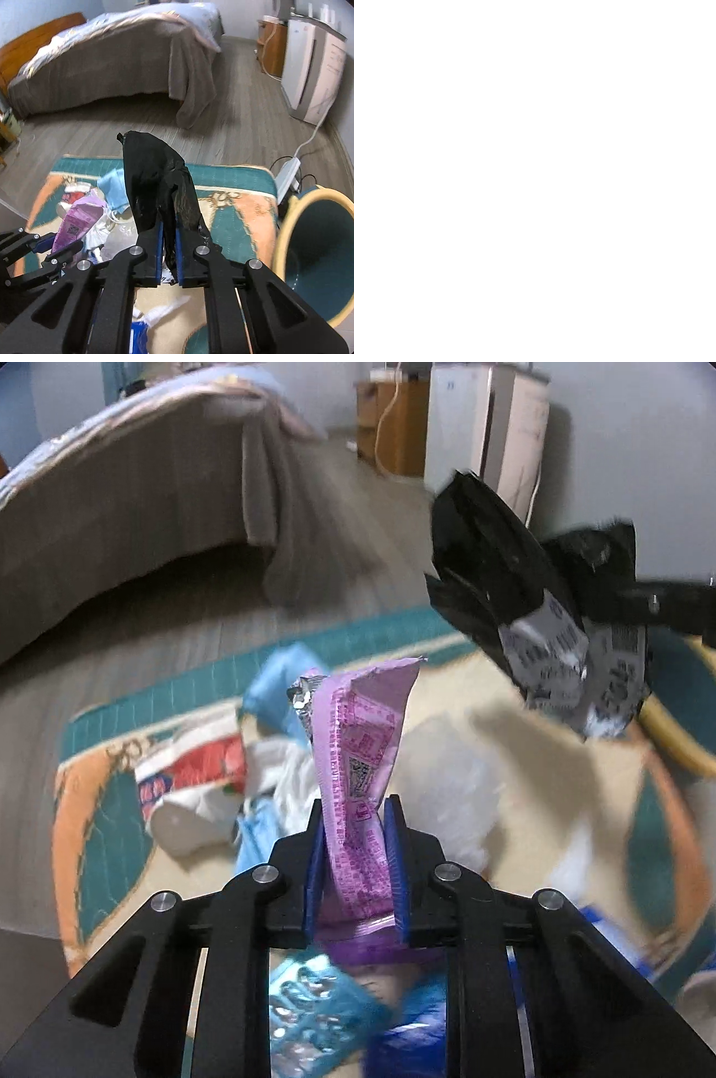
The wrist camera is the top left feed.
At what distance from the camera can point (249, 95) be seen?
0.87 m

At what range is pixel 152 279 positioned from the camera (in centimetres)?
6.3

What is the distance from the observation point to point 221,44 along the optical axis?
5.705 ft

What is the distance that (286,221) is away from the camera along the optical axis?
0.20m

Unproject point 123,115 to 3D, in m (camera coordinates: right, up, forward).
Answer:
(-0.291, 0.338, 0.844)

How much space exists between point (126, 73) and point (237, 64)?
111.6cm

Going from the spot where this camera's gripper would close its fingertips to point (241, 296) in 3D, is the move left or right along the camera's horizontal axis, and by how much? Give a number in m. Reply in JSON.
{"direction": "right", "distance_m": 0.037}

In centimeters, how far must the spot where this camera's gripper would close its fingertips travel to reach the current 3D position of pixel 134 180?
4.6

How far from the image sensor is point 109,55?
1.858 ft

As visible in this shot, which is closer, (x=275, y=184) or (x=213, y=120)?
(x=275, y=184)

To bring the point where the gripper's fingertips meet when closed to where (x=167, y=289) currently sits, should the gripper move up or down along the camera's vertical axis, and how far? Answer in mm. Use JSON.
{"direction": "down", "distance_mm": 124}

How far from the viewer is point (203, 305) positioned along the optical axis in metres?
0.18

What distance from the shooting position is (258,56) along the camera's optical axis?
1161 mm

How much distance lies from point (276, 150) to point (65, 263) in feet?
2.48

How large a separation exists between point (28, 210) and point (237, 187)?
34.72 inches

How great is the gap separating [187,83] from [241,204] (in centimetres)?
53.0

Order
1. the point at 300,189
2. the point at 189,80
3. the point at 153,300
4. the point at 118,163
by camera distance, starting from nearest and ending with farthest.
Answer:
the point at 153,300
the point at 118,163
the point at 300,189
the point at 189,80

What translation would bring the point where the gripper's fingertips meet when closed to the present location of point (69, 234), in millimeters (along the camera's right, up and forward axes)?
(-118, -29, 27)

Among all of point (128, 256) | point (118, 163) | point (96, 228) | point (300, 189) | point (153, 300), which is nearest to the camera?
point (128, 256)

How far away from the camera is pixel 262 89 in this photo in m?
0.91

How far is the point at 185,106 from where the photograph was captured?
667mm

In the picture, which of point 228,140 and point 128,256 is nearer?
point 128,256

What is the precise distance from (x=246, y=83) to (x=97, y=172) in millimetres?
1113

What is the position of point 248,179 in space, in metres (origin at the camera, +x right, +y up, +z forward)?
(0.125, -0.005, 0.277)

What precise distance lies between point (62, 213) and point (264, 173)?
15.37 inches

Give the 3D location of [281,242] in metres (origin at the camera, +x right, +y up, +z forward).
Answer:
(0.147, -0.090, 0.187)
